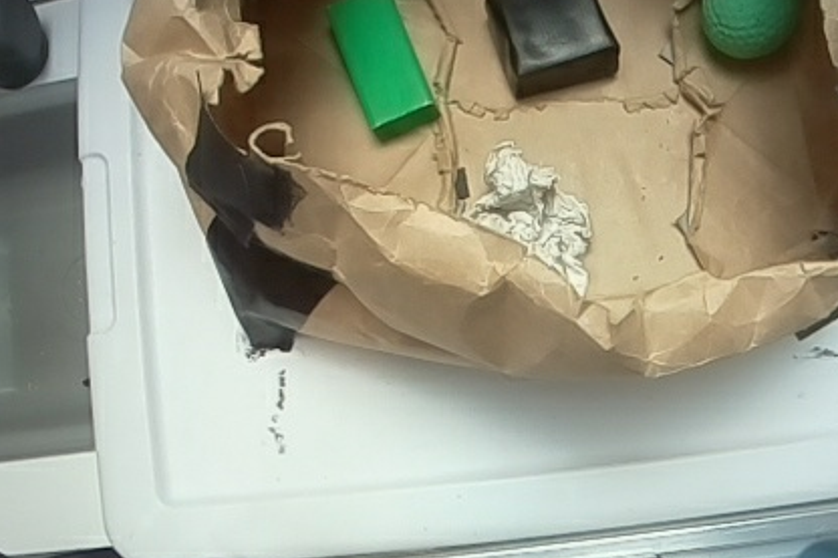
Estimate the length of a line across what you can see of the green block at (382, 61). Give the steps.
Actual size ≈ 3.1 cm
Endpoints: (348, 75), (414, 49)
Size in the image = √((414 − 348)² + (75 − 49)²) = 71 px
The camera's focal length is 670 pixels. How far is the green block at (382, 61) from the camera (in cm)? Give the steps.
Distance from the camera = focal length × actual size / size in the image = 670 × 3.1 / 71 = 29.3 cm
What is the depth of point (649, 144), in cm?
29.1
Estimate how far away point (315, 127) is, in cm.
29.4
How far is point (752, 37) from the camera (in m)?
0.27
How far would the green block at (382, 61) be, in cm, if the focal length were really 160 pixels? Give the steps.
Distance from the camera = focal length × actual size / size in the image = 160 × 3.1 / 71 = 7.0 cm
